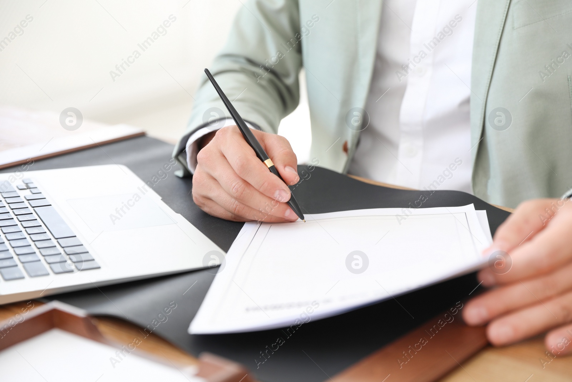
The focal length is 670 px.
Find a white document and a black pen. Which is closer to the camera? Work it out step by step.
White document: pixel (337, 264), depth ≈ 47.0 cm
Black pen: pixel (253, 142), depth ≈ 58.0 cm
Compare the depths: 47.0 < 58.0
Closer: white document
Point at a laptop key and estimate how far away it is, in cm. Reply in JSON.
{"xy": [54, 222], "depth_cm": 52.3}
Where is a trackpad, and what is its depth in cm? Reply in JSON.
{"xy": [119, 212], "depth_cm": 55.3}
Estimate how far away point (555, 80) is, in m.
0.668
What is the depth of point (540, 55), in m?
0.668
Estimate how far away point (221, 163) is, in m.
0.582
